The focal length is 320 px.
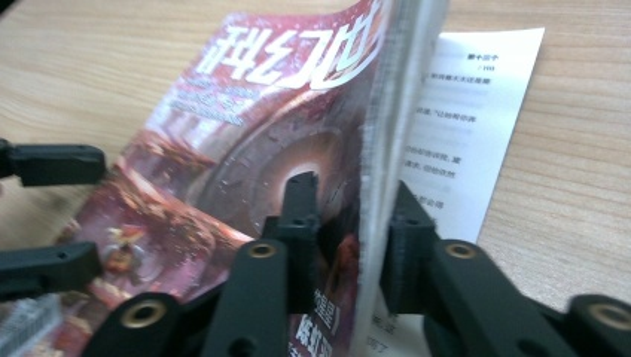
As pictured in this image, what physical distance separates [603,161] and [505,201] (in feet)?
0.11

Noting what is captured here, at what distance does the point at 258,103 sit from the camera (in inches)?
6.61

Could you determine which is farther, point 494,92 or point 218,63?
point 218,63

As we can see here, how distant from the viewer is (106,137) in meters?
0.21

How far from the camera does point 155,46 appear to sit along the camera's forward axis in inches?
9.75

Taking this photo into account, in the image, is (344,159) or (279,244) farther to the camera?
(344,159)

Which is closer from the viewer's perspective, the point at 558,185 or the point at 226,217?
the point at 558,185

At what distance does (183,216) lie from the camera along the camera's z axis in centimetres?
14.9

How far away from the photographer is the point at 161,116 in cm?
19.2

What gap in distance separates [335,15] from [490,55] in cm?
9.1

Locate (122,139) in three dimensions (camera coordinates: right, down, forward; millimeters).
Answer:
(-123, -25, 205)

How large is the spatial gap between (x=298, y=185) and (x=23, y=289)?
114mm

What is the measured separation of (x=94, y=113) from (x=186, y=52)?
0.264 feet

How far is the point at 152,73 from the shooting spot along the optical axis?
0.23 metres

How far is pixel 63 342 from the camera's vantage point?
141 mm

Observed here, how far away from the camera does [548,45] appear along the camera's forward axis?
0.14m

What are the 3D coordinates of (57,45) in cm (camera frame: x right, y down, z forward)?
(-25.1, -13.0, 31.3)

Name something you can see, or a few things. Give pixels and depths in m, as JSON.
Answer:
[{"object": "white printed page", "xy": [469, 127], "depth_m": 0.132}]
